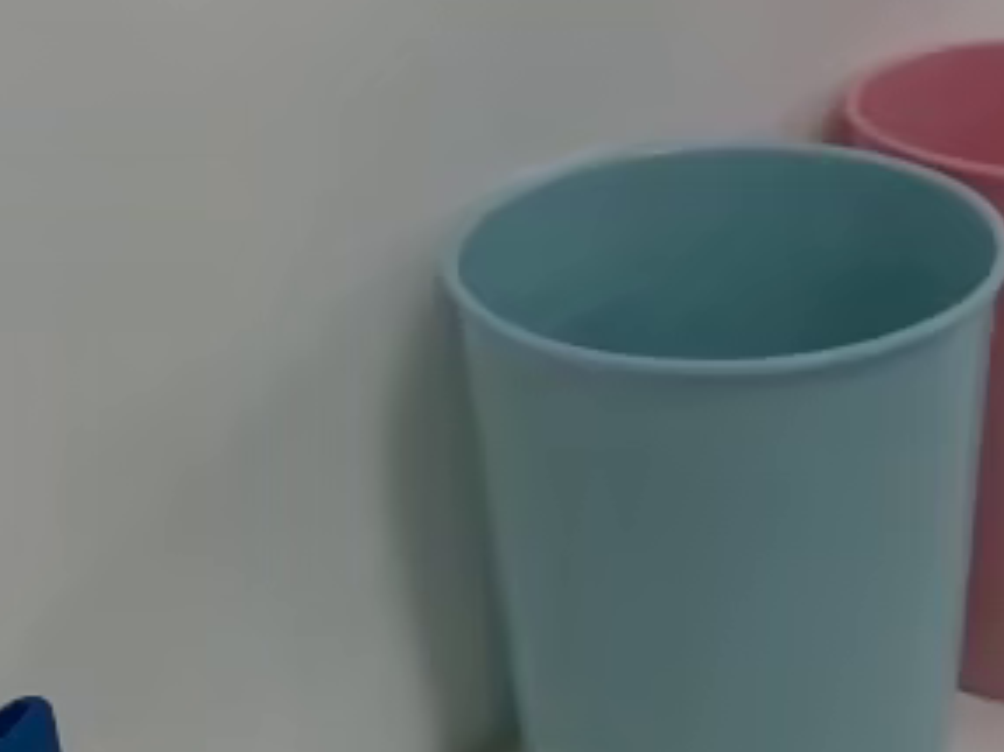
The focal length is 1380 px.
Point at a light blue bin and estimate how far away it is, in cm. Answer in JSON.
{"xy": [729, 466], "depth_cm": 35.7}
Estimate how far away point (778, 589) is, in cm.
37.8
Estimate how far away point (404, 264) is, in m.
0.449
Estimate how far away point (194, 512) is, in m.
0.430
